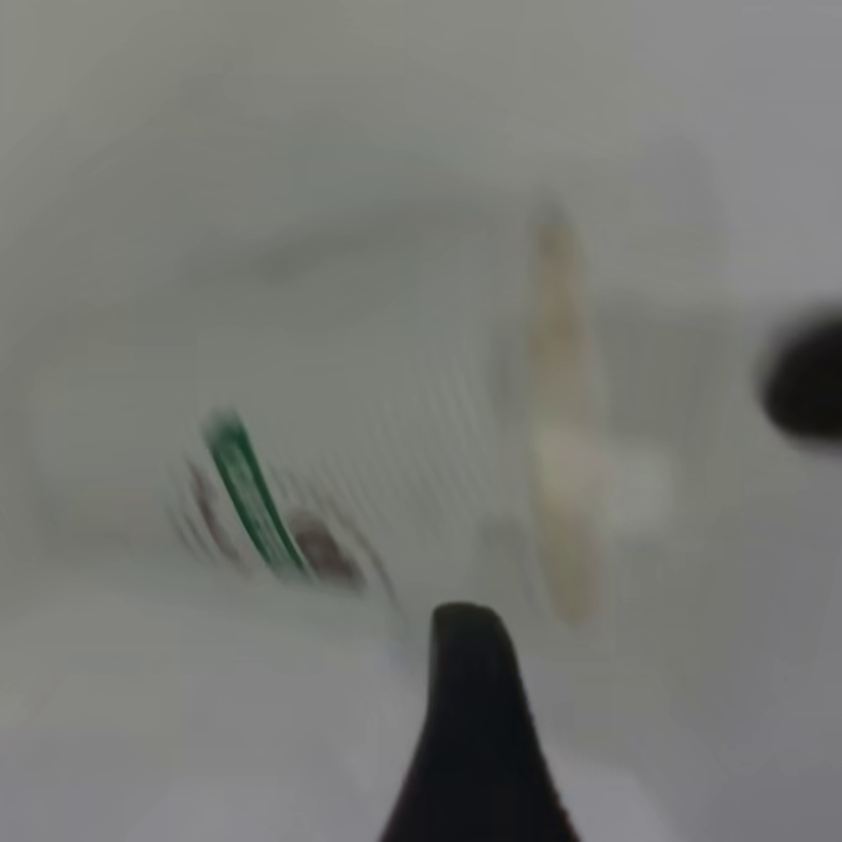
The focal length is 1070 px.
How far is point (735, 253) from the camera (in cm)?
26.9
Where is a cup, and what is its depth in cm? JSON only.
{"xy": [362, 456], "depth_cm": 29.9}
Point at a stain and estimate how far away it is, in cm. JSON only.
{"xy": [811, 376], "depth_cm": 26.5}
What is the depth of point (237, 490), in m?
0.31
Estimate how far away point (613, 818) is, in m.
0.28
